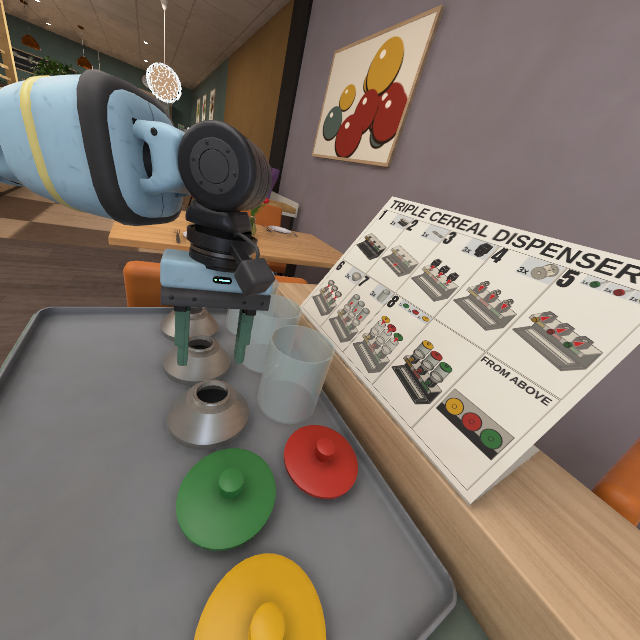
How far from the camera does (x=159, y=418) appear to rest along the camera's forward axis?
1.161 ft

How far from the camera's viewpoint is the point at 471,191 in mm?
1179

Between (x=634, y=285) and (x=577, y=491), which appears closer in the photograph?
(x=634, y=285)

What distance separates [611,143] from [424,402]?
3.739 feet

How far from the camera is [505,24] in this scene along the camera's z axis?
105.4 centimetres

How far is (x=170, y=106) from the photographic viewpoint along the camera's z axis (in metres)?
8.002

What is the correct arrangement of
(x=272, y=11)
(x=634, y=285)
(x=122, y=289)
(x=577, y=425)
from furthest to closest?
1. (x=272, y=11)
2. (x=122, y=289)
3. (x=577, y=425)
4. (x=634, y=285)

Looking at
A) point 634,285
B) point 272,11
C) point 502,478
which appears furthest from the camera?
point 272,11

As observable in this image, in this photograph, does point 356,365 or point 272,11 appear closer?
point 356,365

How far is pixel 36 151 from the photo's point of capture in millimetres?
207

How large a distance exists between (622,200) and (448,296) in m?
0.931

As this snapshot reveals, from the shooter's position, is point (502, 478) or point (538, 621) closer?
point (538, 621)

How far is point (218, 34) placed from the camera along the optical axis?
378.9 cm

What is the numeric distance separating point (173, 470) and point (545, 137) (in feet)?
4.807

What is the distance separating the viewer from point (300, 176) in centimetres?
249.2

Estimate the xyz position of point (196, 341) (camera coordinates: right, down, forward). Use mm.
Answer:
(-223, 39, 469)

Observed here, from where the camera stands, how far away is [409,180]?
1457 mm

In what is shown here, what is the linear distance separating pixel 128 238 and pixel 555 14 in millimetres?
1723

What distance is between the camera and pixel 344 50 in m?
1.870

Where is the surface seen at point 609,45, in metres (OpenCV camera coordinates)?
(0.914, -0.866, 0.820)

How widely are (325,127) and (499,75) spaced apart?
1341 mm

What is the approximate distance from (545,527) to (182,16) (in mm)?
5908

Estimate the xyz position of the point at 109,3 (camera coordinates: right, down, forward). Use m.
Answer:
(-3.138, -4.718, 3.874)
